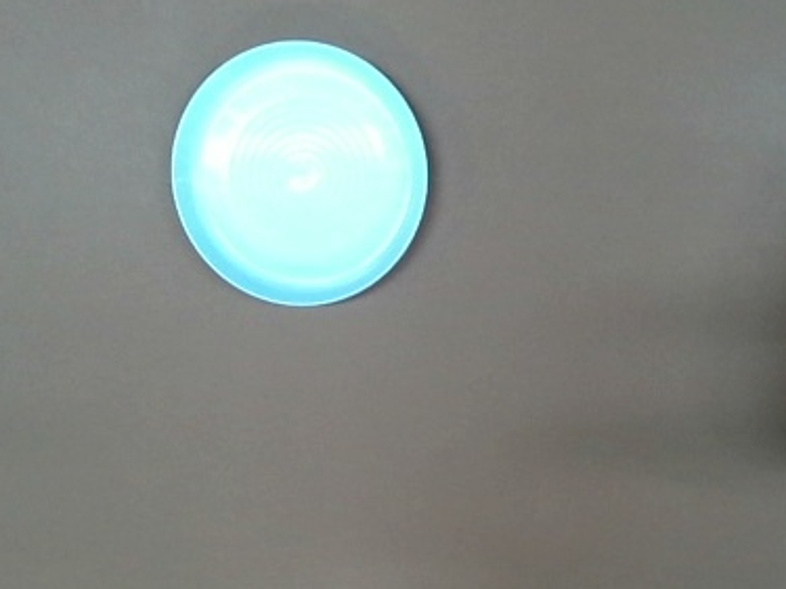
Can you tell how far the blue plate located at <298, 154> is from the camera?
583mm.

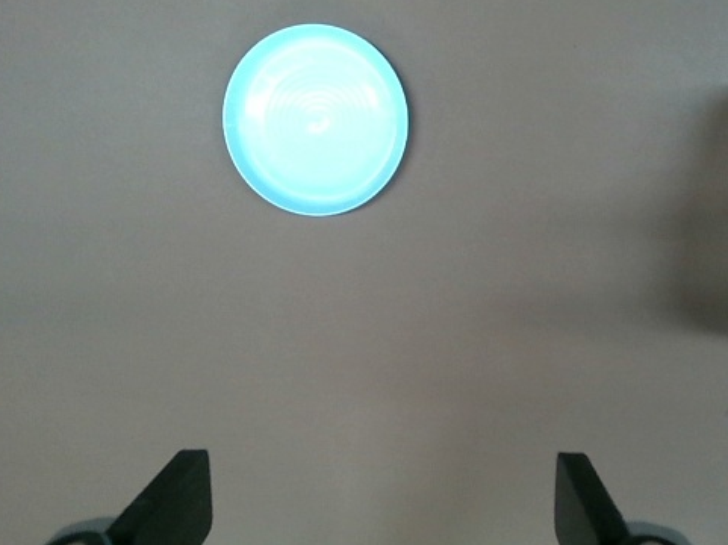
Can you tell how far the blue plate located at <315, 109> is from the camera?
583mm.

